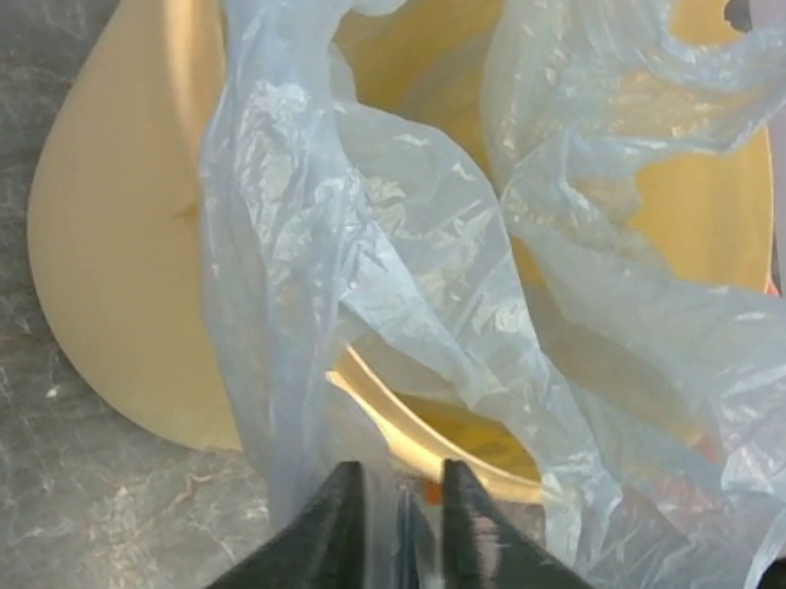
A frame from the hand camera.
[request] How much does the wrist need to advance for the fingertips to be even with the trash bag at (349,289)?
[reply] about 2.6 centimeters
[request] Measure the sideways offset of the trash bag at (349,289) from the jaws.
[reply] left: 0.9 centimeters
